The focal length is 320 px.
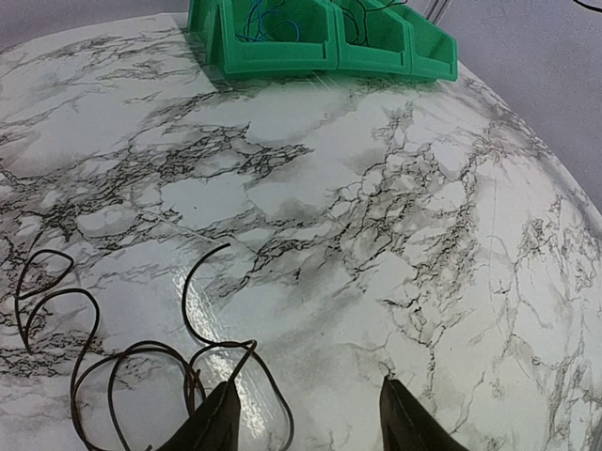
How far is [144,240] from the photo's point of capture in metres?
0.17

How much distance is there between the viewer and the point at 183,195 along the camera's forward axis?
19.5cm

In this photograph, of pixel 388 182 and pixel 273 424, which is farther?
pixel 388 182

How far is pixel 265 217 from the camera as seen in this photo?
204mm

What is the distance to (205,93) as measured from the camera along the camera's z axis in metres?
0.26

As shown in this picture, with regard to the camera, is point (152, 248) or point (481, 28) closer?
point (152, 248)

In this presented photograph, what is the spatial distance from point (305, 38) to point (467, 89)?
0.35 m

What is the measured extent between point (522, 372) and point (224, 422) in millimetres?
234

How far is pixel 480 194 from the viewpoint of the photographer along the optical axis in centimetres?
30.2

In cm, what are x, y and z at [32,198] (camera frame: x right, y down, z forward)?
(-18.3, -2.2, 15.6)

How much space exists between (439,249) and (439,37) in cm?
37.4

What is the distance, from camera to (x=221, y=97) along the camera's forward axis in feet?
0.86

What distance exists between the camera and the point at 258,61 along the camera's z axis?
25.3 centimetres

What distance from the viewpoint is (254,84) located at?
287 mm

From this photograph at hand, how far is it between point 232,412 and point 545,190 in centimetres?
49.1

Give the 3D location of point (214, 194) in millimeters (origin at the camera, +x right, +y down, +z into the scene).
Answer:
(-61, -25, 203)

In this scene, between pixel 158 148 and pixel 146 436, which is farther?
pixel 158 148

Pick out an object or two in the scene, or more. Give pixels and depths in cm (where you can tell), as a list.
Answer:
- loose cable (184, 301)
- desk (395, 207): 24.7 cm
